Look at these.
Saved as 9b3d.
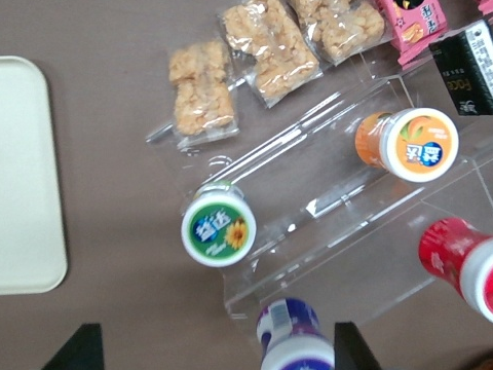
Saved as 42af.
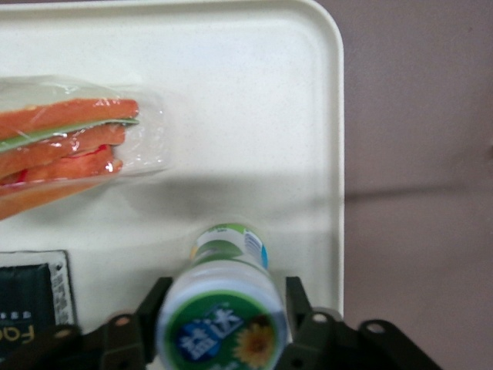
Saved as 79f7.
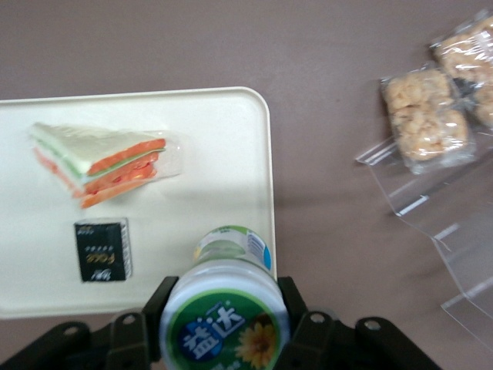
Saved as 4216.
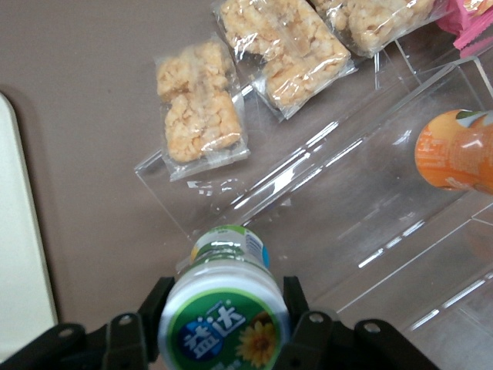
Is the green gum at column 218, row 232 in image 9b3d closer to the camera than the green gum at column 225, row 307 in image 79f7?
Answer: no
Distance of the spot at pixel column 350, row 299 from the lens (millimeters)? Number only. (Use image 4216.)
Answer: 300
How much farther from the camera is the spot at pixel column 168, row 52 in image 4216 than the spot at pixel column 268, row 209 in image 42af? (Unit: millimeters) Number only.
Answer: 73
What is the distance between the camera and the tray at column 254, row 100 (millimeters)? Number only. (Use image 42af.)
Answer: 186
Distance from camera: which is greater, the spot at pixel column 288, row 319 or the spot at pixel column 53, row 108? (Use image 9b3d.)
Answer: spot at pixel column 53, row 108
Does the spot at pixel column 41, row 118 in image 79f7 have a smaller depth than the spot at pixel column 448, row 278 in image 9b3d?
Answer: no
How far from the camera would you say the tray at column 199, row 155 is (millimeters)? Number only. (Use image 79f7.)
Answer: 360
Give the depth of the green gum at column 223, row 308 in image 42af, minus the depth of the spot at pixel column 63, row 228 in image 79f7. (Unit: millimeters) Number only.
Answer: -257
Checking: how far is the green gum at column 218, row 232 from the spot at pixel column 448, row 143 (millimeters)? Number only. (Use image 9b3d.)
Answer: 183
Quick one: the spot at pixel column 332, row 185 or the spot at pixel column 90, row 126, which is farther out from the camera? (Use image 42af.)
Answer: spot at pixel column 332, row 185
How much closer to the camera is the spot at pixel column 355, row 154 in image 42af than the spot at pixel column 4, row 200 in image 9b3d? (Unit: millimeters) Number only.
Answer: 258
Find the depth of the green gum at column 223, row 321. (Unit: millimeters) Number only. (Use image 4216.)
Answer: 116
